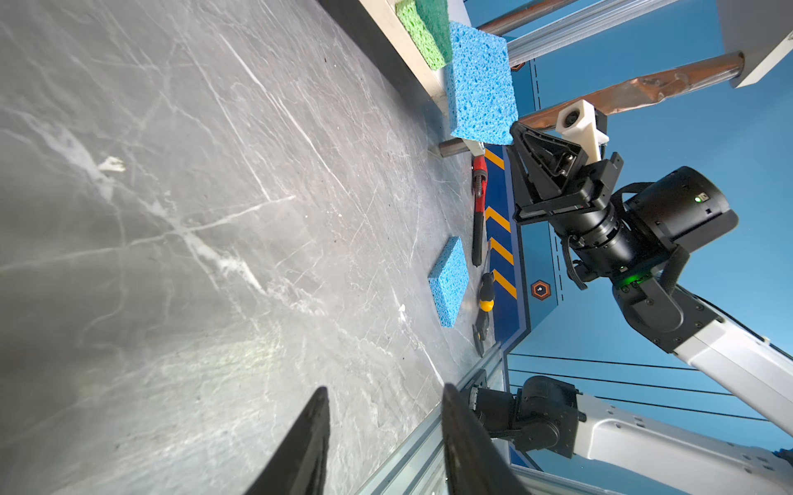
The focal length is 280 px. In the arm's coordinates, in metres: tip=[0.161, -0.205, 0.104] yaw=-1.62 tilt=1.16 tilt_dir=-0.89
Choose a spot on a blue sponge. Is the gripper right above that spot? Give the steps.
Blue sponge: pixel (483, 109)
Where the gripper would land: (233, 369)
Error right in the image ≈ 0.178 m
Error up in the image ≈ 0.210 m
Image right, in the arm's axes = (cos(yaw), sin(yaw)) = (cos(-1.62), sin(-1.62)) = (-0.049, -0.999)
Image up, in the arm's axes = (-sin(yaw), cos(yaw)) = (0.999, -0.049)
Move = error right × image right + error up × image up = 0.178 × (-0.049, -0.999) + 0.210 × (0.999, -0.049) = (0.201, -0.188) m
Target = tip + move = (0.161, -0.205) + (0.201, -0.188) = (0.362, -0.393) m
Length of the move = √(0.201² + (-0.188)²) = 0.275 m
Lined up (within 0.02 m)? 0.275 ≥ 0.02, so no
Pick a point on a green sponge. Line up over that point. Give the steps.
Green sponge: pixel (422, 16)
Where the gripper would land: (233, 369)
Error right in the image ≈ 0.070 m
Error up in the image ≈ 0.222 m
Image right, in the arm's axes = (cos(yaw), sin(yaw)) = (cos(-1.62), sin(-1.62)) = (-0.049, -0.999)
Image up, in the arm's axes = (-sin(yaw), cos(yaw)) = (0.999, -0.049)
Move = error right × image right + error up × image up = 0.070 × (-0.049, -0.999) + 0.222 × (0.999, -0.049) = (0.218, -0.081) m
Target = tip + move = (0.161, -0.205) + (0.218, -0.081) = (0.379, -0.286) m
Length of the move = √(0.218² + (-0.081)²) = 0.233 m
Lined up already (within 0.02 m)? 0.233 ≥ 0.02, so no
